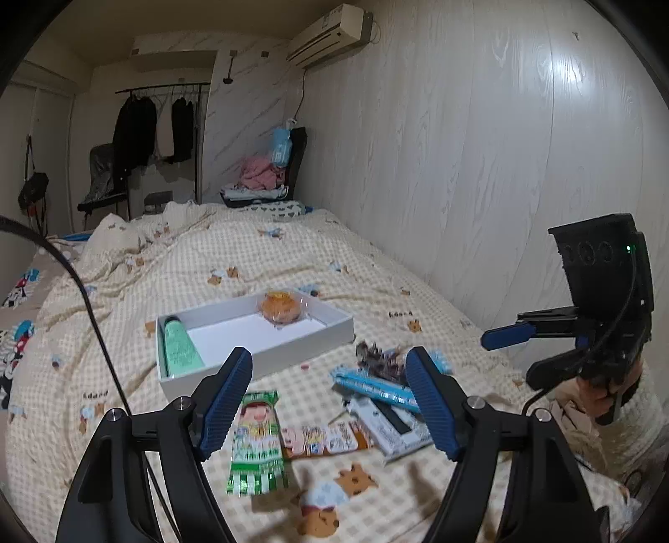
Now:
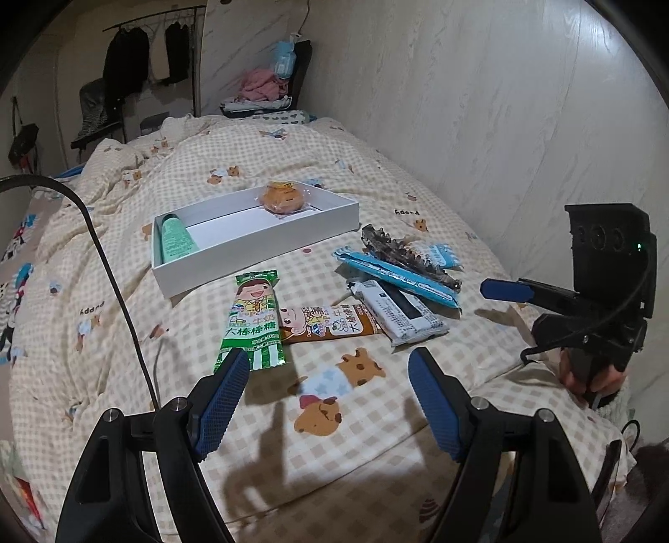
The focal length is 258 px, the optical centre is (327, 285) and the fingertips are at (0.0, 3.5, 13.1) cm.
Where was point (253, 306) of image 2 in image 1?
[257, 430]
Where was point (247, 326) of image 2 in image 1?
[253, 451]
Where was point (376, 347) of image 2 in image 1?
[370, 461]
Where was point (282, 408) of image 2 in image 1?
[286, 514]
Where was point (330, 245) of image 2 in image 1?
[326, 362]
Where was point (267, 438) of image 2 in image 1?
[272, 534]
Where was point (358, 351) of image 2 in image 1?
[353, 466]
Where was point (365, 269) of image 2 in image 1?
[359, 389]
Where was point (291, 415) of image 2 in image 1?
[294, 521]
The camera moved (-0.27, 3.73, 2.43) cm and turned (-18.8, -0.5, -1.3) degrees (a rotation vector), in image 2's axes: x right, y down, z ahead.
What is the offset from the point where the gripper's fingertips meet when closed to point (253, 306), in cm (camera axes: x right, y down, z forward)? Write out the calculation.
Match in image 1: (257, 430)
Lens distortion: too large to triangulate
Depth ≈ 19.0 cm
Right of the camera ≈ -5.6 cm
Down from the camera ≈ 1.6 cm
From the fingertips = (right, down, depth) - fingertips = (-5.6, 1.6, 19.0) - (0.0, 3.5, 13.1) = (-5.6, -1.9, 5.9) cm
Would the fingertips close on that exact spot? no
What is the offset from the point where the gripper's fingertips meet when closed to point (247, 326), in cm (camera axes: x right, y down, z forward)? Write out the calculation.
Match in image 1: (253, 451)
Lens distortion: too large to triangulate
Depth ≈ 16.7 cm
Right of the camera ≈ -5.4 cm
Down from the camera ≈ 2.8 cm
From the fingertips = (right, down, depth) - fingertips = (-5.4, 2.8, 16.7) - (0.0, 3.5, 13.1) = (-5.4, -0.7, 3.6) cm
Would the fingertips close on that exact spot? no
